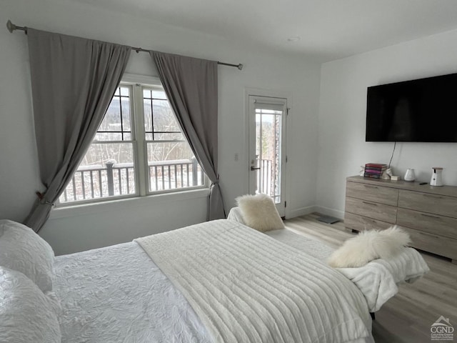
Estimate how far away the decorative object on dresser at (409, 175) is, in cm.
348.2
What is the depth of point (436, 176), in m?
3.17
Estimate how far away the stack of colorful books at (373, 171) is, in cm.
377.5
